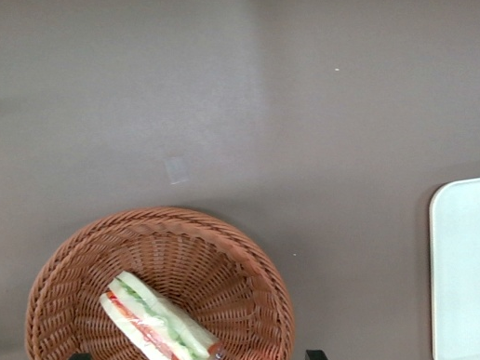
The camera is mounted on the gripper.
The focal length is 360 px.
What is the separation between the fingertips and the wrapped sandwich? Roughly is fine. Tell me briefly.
Approximately 0.21 m.
